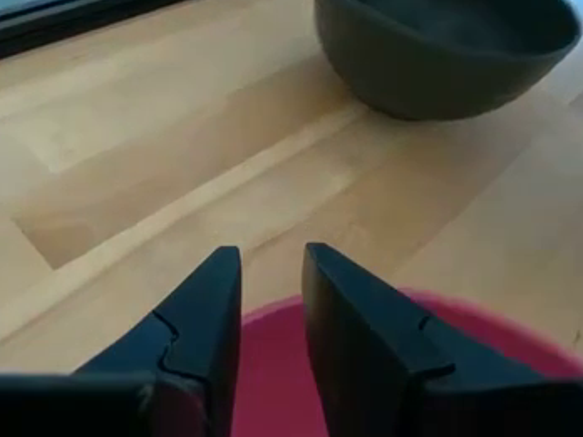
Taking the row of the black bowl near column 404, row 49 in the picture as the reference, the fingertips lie below it.
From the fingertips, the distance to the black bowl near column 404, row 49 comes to 203 millimetres.
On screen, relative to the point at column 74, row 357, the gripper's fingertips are higher.
